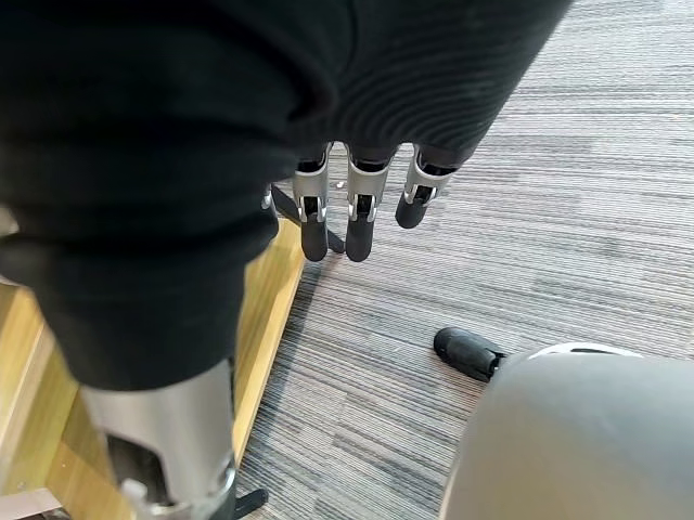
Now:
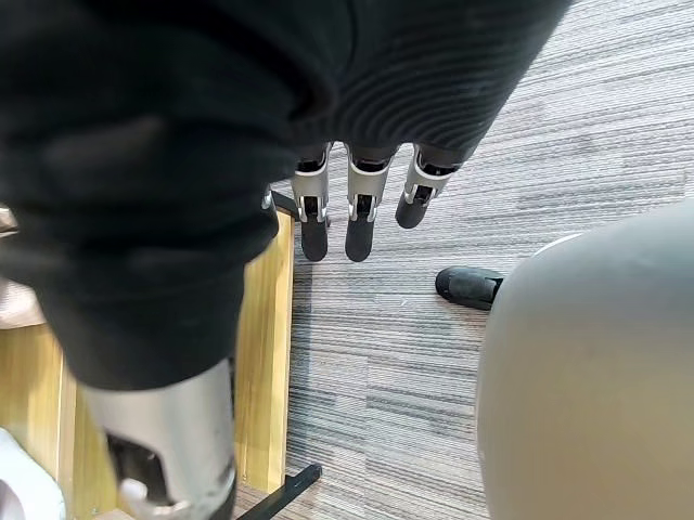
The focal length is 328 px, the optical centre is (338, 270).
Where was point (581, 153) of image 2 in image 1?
[605, 254]
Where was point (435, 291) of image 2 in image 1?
[431, 347]
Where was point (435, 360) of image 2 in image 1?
[414, 415]
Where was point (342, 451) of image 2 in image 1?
[294, 483]
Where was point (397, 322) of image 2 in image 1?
[385, 366]
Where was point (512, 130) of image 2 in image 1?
[544, 213]
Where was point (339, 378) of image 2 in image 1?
[312, 407]
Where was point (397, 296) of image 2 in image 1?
[392, 340]
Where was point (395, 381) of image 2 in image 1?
[367, 426]
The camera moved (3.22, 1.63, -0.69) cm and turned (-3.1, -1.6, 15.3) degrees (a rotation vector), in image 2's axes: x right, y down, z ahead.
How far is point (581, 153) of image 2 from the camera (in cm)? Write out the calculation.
In image 1: (605, 254)
Lens distortion: small
Without the rotation = (605, 254) rotated by (3.1, 1.6, -15.3) degrees = (607, 162)
Disparity in x = 607 − 581 = 26 px
Pixels from centre = 607 − 338 = 269 px
Depth = (focal length × move right − pixels from centre × move ahead) / disparity = (328 × 3.22 − 269 × (-0.69)) / 26 = (1056.16 − (-185.61)) / 26 = 1241.77 / 26 = 47.8 cm
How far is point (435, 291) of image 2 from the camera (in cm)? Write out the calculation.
In image 1: (431, 347)
Lens distortion: small
Without the rotation = (431, 347) rotated by (3.1, 1.6, -15.3) degrees = (455, 301)
Disparity in x = 455 − 435 = 20 px
Pixels from centre = 455 − 338 = 117 px
Depth = (focal length × move right − pixels from centre × move ahead) / disparity = (328 × 3.22 − 117 × (-0.69)) / 20 = (1056.16 − (-80.73)) / 20 = 1136.89 / 20 = 56.8 cm
